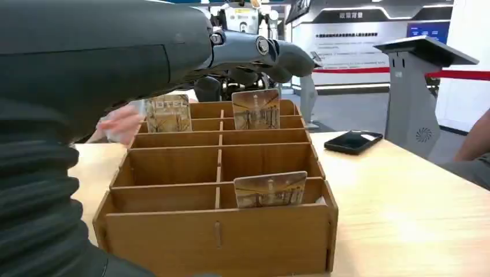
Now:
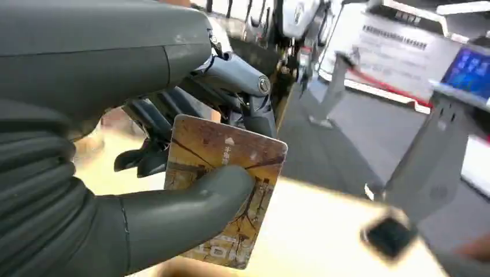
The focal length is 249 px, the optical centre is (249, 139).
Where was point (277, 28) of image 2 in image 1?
hidden
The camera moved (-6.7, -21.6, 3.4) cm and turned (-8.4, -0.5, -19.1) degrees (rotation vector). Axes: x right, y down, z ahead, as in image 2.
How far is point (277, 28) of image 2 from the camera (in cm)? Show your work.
Match in image 1: hidden, so can't triangulate
Estimated depth ≈ 217.8 cm
